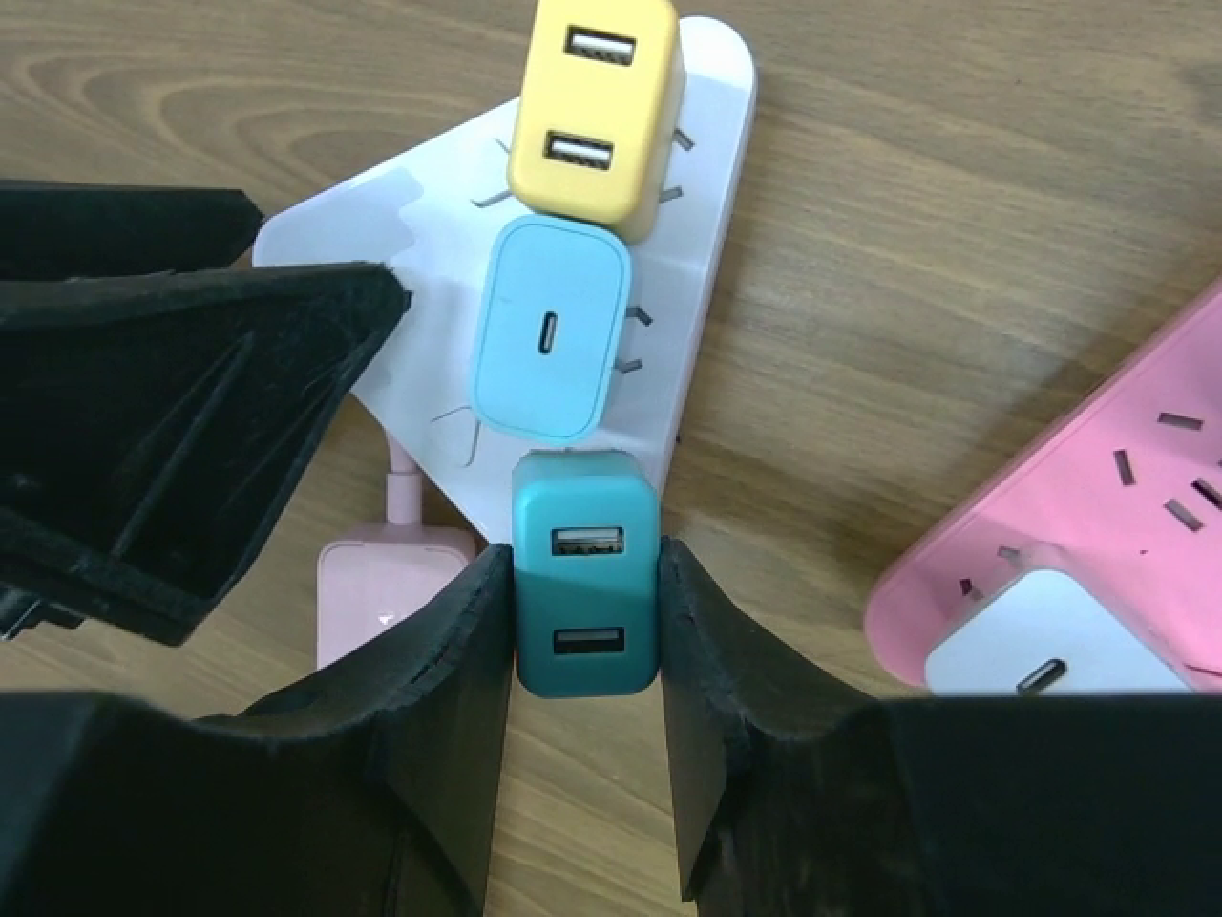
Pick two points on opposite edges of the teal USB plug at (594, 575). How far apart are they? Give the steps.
Actual size ≈ 2.5 cm
Edge pixels: (514, 575), (657, 575)
Apparent size = 657 - 514 = 143 px
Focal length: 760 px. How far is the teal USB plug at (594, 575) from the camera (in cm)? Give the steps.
Distance = focal length · actual size / apparent size = 760 · 2.5 / 143 = 13.3 cm
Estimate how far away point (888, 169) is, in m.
0.19
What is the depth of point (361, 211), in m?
0.19
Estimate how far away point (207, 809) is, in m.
0.05
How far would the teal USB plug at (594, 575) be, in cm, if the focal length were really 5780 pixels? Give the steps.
Distance = focal length · actual size / apparent size = 5780 · 2.5 / 143 = 101.0 cm
